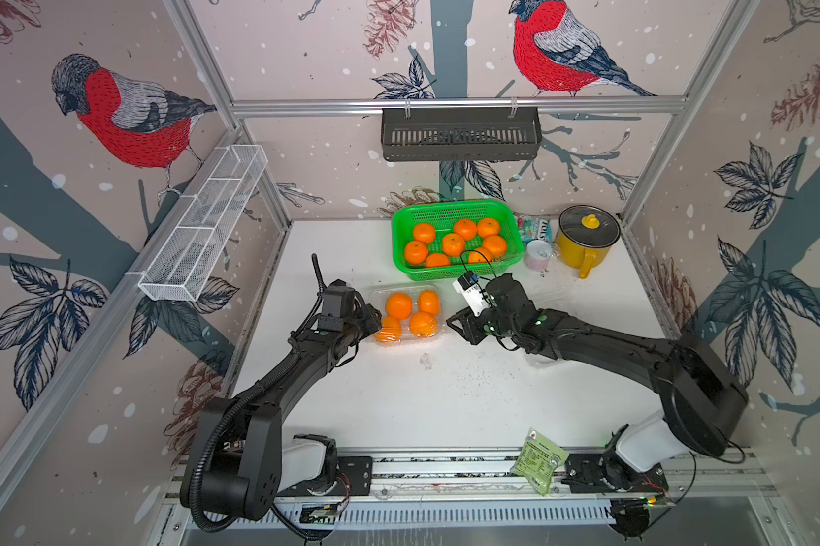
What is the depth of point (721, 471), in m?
0.765
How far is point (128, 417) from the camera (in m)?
0.654
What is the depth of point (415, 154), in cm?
93.0
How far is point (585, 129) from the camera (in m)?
1.020
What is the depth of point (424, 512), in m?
0.712
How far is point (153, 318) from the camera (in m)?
0.718
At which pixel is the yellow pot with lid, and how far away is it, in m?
(586, 233), 1.026 m
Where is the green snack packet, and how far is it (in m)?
(533, 227), 1.160 m
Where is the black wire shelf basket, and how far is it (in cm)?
(412, 134), 107.8 cm
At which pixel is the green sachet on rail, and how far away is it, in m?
(535, 463), 0.754 m
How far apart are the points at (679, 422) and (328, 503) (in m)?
0.661
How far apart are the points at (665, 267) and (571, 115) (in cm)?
52.5
